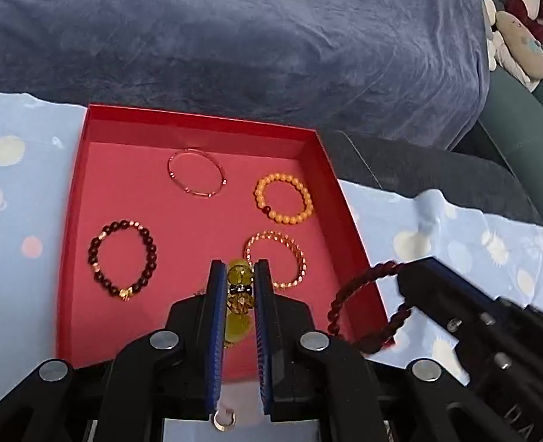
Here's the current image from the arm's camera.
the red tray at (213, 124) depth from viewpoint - 35 centimetres
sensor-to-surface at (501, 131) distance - 105 centimetres
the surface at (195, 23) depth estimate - 69 centimetres
